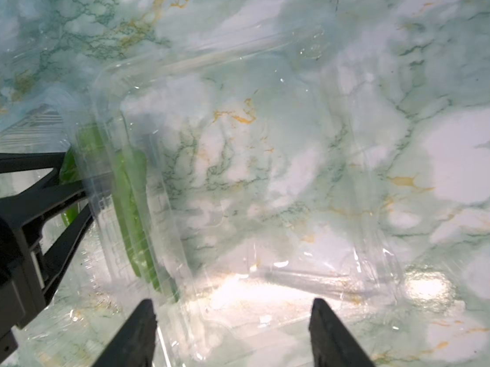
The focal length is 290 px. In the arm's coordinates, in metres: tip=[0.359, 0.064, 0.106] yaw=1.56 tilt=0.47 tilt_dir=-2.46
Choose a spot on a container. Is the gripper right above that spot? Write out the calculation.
Container: at (235, 218)
Going straight down, the gripper lands at: (269, 220)
Error right in the picture ≈ -0.022 m
Error up in the picture ≈ -0.001 m
Picture right, in the arm's axes = (cos(yaw), sin(yaw)) = (cos(1.56), sin(1.56)) = (0.011, 1.000)
Picture up, in the arm's axes = (-sin(yaw), cos(yaw)) = (-1.000, 0.011)
Move = error right × picture right + error up × picture up = -0.022 × (0.011, 1.000) + (-0.001) × (-1.000, 0.011) = (0.001, -0.022) m
Goal = tip + move = (0.359, 0.064) + (0.001, -0.022) = (0.360, 0.042) m
Distance to move = √(0.001² + (-0.022)²) = 0.022 m
Lined up (within 0.02 m)? 0.022 ≥ 0.02, so no
